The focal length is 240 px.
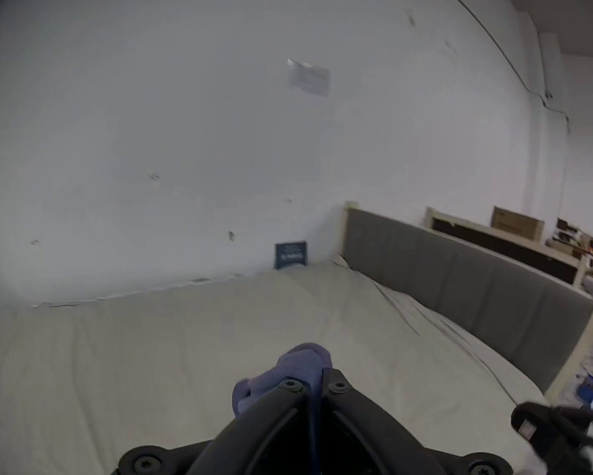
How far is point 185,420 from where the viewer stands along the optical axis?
360mm

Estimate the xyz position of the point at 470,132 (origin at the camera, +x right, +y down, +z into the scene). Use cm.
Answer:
(155.6, -102.8, 169.8)

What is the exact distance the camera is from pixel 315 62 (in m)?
1.019

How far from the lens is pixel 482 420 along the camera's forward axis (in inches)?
12.61

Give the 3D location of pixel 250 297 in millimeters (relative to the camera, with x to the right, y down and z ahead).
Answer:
(-178, 226, 886)

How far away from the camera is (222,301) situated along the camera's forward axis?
0.840 m

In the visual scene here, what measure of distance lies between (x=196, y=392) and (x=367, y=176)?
4.316ft

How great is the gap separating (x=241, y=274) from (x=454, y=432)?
1.058 metres

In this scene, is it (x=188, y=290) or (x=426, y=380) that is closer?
(x=426, y=380)

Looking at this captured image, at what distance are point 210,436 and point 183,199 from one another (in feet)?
2.886

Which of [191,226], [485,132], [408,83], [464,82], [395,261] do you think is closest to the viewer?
[395,261]

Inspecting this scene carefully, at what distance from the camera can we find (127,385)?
0.410 metres

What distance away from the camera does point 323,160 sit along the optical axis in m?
1.195

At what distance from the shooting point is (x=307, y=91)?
1.051 m

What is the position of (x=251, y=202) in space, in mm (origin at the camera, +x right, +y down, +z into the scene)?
(-207, -163, 1097)

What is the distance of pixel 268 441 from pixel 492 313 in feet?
2.523

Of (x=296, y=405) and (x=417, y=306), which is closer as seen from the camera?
(x=296, y=405)

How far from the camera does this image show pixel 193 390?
0.441 metres

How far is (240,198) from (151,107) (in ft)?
1.885

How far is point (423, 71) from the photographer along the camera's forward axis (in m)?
1.307

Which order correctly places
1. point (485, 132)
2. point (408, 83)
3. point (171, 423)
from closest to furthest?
point (171, 423) → point (408, 83) → point (485, 132)

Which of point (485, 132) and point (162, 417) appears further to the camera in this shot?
point (485, 132)

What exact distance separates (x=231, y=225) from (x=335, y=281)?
0.533 m
